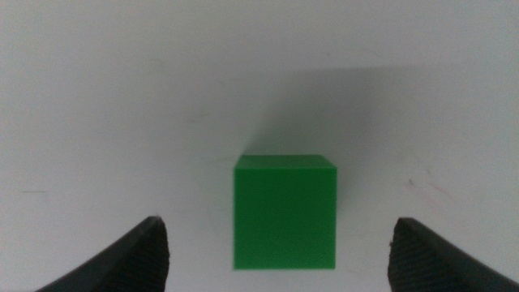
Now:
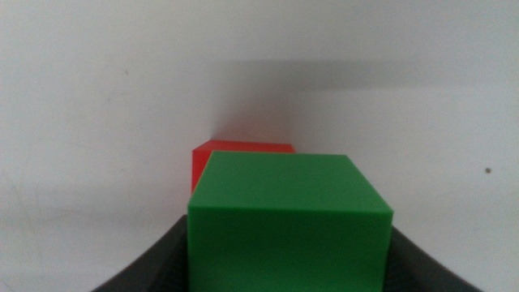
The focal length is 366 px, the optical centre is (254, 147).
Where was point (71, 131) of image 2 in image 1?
out of view
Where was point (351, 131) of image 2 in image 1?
out of view
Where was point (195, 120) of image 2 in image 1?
out of view
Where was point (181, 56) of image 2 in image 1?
out of view
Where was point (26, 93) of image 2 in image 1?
out of view
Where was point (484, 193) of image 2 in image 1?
out of view
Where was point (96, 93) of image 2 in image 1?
out of view
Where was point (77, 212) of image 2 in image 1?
out of view
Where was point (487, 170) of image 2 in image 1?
out of view
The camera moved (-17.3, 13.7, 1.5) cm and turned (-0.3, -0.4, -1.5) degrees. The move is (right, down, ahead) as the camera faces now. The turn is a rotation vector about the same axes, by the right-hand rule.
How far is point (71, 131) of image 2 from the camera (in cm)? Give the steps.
In image 1: out of view, so can't triangulate
Estimated depth ≈ 21.7 cm
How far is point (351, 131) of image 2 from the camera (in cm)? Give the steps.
In image 1: out of view, so can't triangulate
Estimated depth ≈ 21.5 cm
